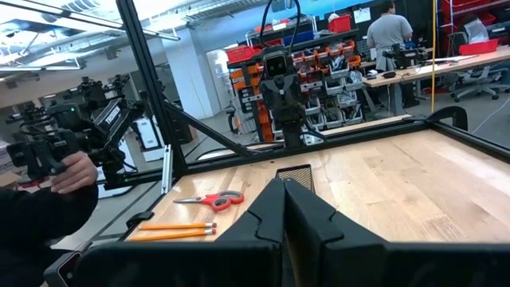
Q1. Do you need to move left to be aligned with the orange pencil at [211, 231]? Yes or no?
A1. Yes

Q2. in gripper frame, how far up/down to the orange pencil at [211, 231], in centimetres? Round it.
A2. 25 centimetres down

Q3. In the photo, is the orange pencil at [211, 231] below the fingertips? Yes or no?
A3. Yes

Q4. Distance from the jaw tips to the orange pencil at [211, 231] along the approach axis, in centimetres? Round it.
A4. ~28 centimetres

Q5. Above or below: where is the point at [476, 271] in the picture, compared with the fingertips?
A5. Below

